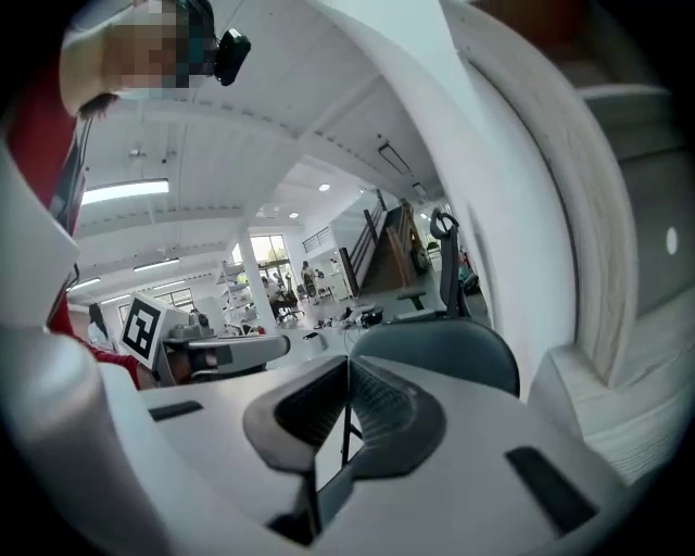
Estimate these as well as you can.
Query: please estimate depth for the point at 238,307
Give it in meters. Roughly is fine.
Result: 3.2 m
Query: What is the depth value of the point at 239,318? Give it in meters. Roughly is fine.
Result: 3.1 m
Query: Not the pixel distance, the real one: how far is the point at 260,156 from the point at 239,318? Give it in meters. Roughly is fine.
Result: 3.1 m
